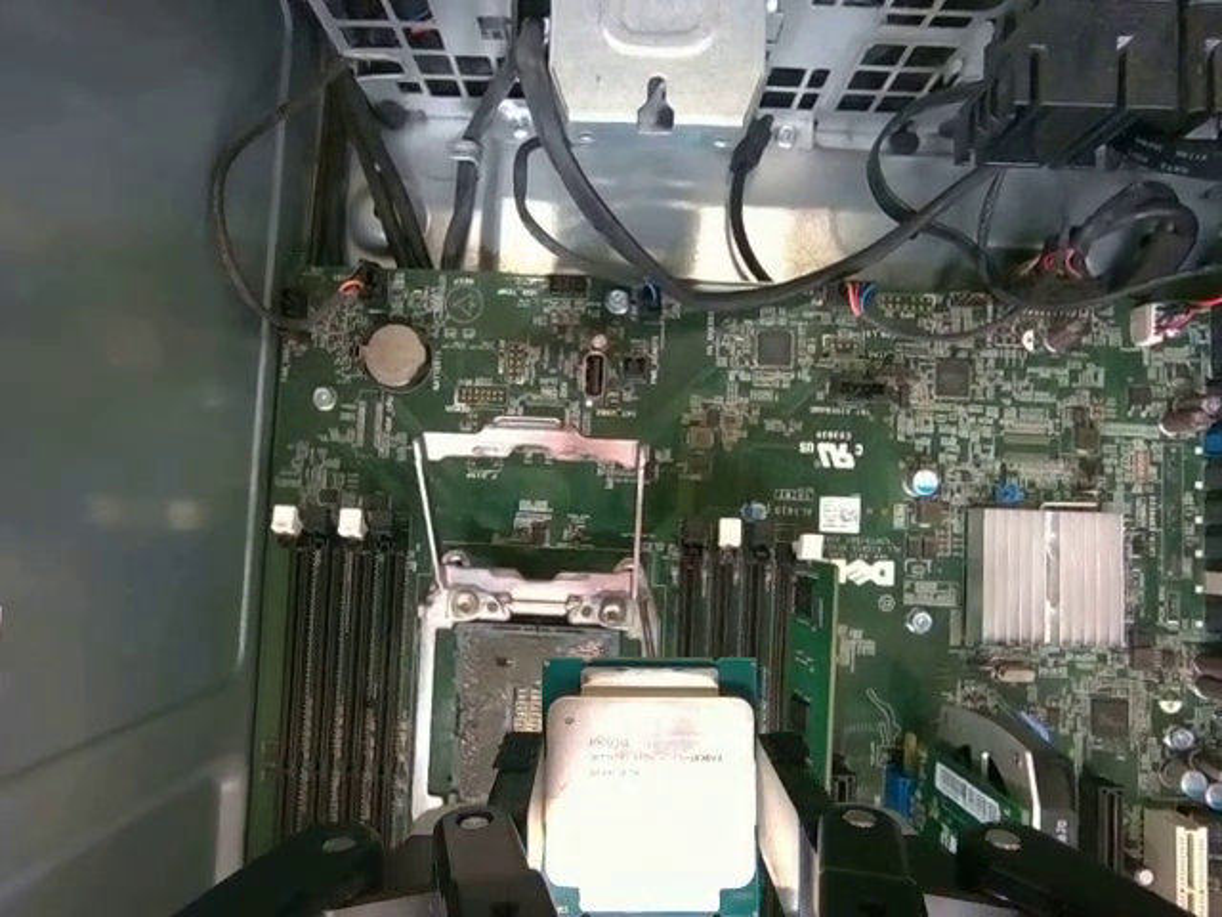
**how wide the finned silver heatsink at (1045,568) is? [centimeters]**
5

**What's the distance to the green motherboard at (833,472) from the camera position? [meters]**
0.24

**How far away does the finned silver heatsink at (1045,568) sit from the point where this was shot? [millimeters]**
229

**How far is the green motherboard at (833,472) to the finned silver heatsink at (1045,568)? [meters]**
0.07

